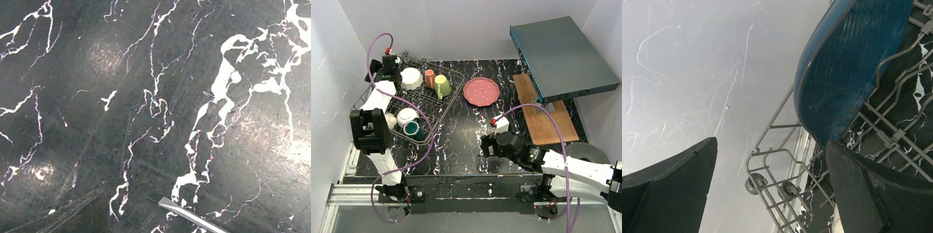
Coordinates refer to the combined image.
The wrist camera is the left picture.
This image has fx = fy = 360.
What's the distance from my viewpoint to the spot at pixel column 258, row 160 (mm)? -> 235
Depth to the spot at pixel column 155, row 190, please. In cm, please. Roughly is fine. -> 25
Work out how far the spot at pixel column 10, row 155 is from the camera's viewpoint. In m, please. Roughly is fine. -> 0.28
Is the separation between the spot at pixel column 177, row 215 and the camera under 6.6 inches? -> No
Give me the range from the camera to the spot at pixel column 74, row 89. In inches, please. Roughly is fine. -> 11
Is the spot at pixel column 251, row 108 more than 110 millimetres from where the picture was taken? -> Yes
